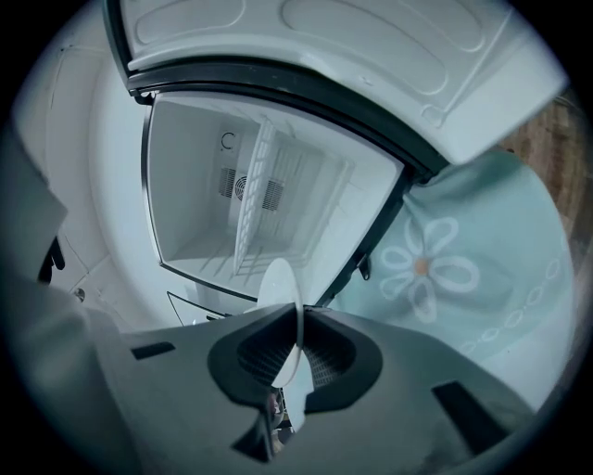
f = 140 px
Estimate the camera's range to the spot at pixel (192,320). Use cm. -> Looks like 110.6 centimeters.
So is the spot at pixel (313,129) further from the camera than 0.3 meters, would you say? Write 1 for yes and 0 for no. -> 0
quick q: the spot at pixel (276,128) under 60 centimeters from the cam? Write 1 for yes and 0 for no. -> 1
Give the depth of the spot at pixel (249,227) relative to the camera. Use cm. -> Somewhere near 34.2 centimeters.
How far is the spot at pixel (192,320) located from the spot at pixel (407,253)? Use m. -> The distance is about 1.759 meters.
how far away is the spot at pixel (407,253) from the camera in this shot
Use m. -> It's roughly 0.171 meters from the lens.
